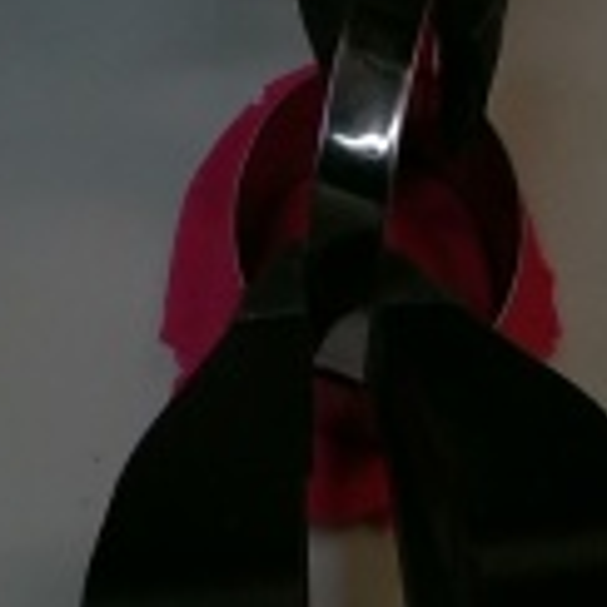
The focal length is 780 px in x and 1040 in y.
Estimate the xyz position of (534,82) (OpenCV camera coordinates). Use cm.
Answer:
(5.5, -3.9, 17.9)

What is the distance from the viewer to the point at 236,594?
7.4cm

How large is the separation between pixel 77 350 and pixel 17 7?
7.6 cm

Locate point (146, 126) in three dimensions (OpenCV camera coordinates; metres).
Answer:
(-0.039, -0.033, 0.192)

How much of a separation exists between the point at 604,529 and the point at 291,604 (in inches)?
1.20

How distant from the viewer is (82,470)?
0.561 ft

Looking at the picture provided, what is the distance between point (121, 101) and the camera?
0.20 metres

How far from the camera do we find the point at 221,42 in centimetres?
19.9

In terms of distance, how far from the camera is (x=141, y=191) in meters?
0.19

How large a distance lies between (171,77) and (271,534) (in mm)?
134

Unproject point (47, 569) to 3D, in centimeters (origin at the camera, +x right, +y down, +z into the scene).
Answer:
(-5.3, 4.1, 16.6)

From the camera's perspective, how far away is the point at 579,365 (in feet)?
0.54

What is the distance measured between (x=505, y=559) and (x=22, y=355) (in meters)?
0.13

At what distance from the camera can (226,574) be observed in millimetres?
76

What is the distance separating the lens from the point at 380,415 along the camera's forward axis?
0.426 ft

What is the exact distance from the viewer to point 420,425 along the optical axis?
0.10 m
